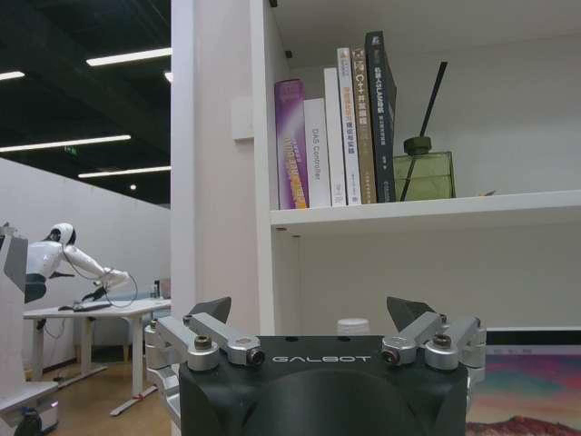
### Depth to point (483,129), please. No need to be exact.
Approximately 64 cm.

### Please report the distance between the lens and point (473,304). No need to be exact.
Approximately 62 cm.

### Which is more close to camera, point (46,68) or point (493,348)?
Point (493,348).

